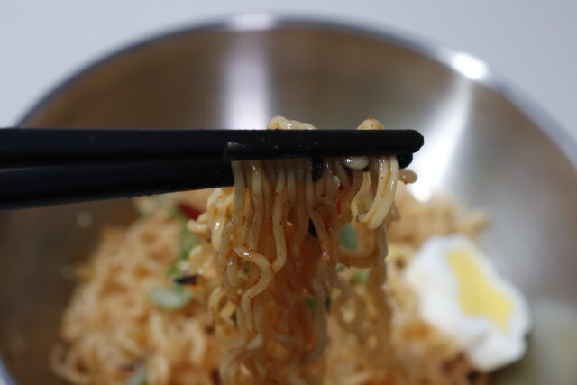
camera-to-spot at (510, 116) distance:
28.0 centimeters
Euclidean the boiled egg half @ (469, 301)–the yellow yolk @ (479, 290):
0.6 centimeters
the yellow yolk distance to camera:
27.3 centimeters
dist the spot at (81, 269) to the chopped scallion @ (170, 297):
3.9 centimeters
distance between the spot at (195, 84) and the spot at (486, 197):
11.8 centimeters
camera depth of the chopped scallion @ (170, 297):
26.6 centimeters
